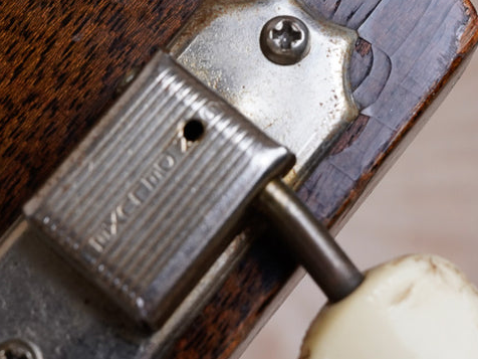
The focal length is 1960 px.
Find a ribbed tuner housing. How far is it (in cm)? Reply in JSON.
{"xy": [157, 188], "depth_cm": 16.7}
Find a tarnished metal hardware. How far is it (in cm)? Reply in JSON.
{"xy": [78, 280], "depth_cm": 16.9}
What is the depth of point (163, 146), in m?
0.168
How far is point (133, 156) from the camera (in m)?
0.168
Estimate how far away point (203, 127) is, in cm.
16.8
